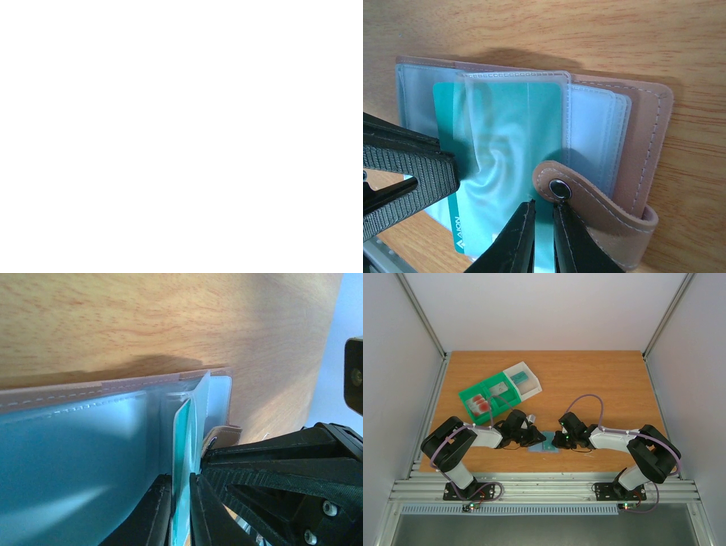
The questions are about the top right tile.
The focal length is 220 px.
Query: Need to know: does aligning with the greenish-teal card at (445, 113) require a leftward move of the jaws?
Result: Yes
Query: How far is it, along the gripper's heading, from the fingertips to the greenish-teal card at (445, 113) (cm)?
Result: 1.9
